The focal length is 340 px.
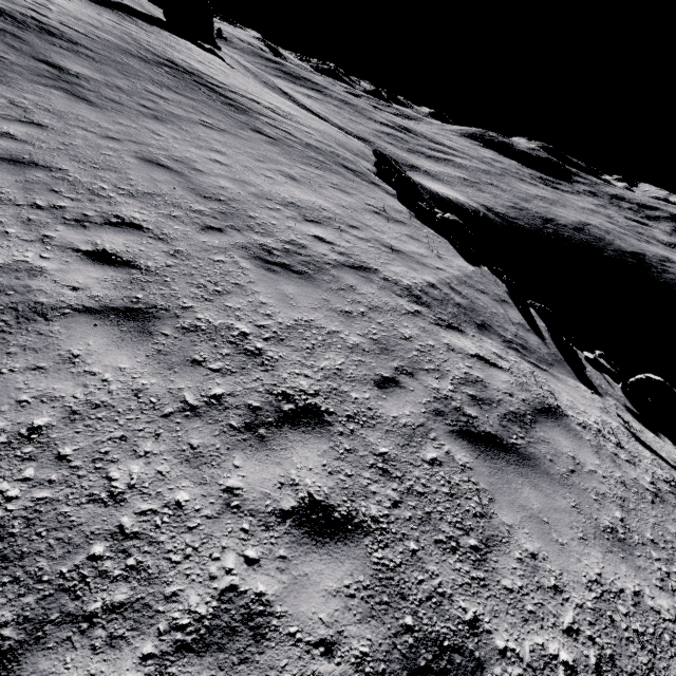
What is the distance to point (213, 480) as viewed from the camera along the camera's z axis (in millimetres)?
2670

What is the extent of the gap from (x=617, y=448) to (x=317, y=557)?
519 cm

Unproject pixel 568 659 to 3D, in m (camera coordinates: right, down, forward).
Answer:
(1.73, 2.41, 2.54)

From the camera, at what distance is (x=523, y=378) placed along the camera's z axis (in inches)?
232

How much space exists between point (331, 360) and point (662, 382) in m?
8.27

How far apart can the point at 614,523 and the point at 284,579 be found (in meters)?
3.78

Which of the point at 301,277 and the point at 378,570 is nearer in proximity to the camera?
the point at 378,570

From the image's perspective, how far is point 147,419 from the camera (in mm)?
2865

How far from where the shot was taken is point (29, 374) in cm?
282

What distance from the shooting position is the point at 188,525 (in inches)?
93.4

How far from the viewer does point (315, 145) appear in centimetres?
1611

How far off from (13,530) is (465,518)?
3400mm

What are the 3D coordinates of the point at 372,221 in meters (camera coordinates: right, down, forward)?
(1.01, -3.45, 9.98)

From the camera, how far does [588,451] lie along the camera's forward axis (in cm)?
466

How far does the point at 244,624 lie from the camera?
2070 mm

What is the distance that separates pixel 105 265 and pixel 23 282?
833 millimetres

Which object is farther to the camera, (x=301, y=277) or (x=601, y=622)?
(x=301, y=277)

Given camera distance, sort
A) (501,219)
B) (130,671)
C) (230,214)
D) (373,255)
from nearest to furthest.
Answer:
(130,671)
(230,214)
(373,255)
(501,219)

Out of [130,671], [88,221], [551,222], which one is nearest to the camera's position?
[130,671]

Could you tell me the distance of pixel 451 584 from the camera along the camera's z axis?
8.75 feet

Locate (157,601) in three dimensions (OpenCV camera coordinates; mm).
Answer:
(-1076, 1575, 2020)

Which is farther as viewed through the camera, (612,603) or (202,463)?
(612,603)

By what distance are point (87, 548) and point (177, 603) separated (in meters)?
0.66
